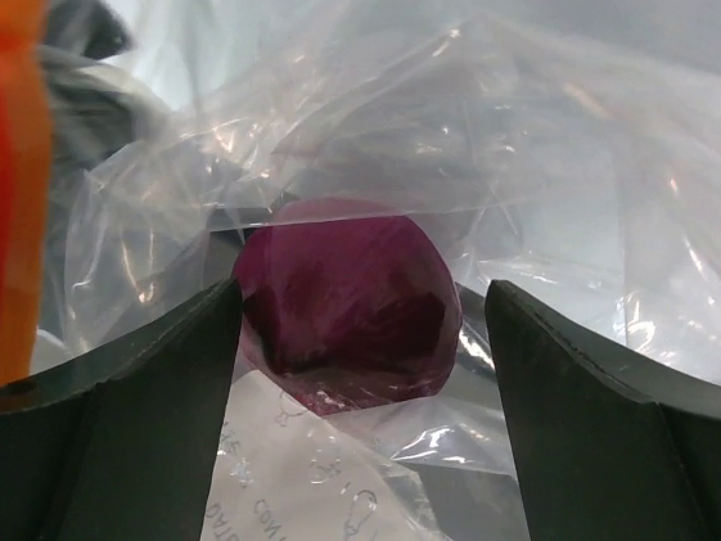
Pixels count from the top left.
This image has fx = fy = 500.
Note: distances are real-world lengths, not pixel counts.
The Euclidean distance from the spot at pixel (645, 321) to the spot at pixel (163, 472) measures 16 cm.
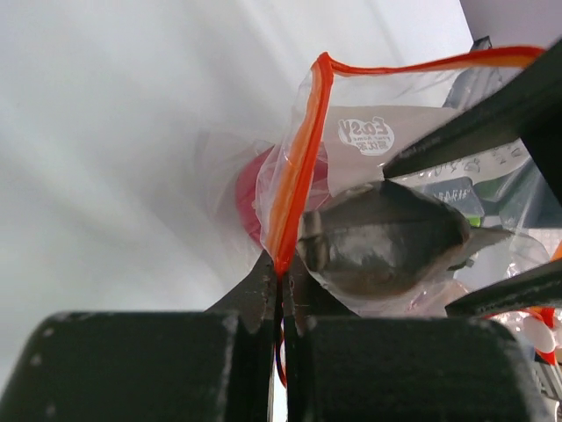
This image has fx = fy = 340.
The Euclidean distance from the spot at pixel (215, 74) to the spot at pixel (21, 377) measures 22 cm.
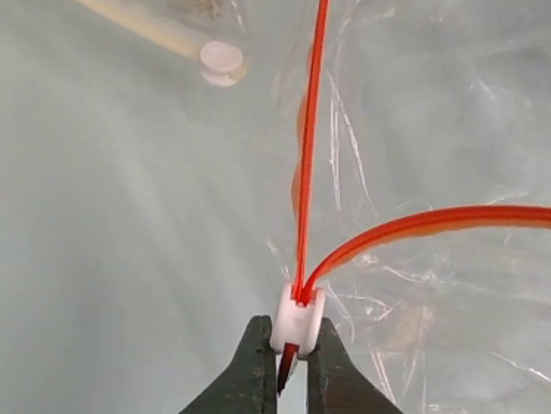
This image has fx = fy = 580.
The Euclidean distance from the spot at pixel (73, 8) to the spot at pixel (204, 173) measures 10 cm.
